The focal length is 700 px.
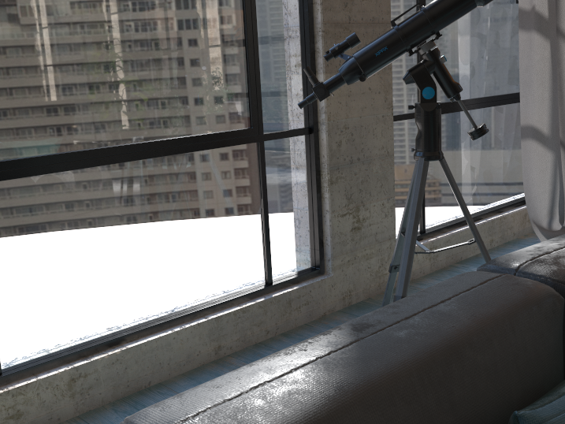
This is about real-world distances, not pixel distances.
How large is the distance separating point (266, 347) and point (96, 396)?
72 cm

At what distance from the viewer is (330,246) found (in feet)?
10.1

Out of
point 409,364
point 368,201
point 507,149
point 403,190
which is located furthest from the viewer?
point 507,149

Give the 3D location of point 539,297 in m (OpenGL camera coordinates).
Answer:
(0.43, -0.14, -1.18)

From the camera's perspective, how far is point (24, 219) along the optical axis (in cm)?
216

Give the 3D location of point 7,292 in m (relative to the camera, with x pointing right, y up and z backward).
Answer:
(-0.85, -0.25, -2.15)

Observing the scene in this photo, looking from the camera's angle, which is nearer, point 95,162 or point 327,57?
point 95,162

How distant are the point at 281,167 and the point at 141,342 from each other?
0.93 meters

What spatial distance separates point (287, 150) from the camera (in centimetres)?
291

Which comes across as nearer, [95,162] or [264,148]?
[95,162]

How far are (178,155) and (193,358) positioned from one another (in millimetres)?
753

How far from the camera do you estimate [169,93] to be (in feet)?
8.14

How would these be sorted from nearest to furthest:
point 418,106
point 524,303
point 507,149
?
1. point 524,303
2. point 418,106
3. point 507,149

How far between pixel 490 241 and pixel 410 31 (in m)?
1.99

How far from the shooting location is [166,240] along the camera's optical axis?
2.54m

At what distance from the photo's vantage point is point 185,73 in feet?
8.27

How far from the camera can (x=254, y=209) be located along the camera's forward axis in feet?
9.26

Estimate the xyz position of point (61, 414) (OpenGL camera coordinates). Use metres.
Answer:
(-0.71, -0.66, -2.24)

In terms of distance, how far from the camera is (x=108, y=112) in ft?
7.62

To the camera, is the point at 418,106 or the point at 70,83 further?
the point at 418,106

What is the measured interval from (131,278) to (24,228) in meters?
0.44

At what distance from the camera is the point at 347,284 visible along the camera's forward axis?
125 inches

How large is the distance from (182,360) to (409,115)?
1680 mm
